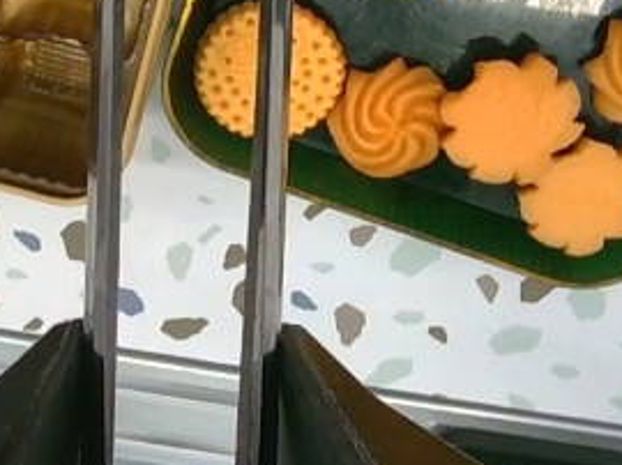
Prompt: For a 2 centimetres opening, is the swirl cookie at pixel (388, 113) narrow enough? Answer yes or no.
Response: No.

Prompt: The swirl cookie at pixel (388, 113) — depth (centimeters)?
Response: 29.5 centimetres.

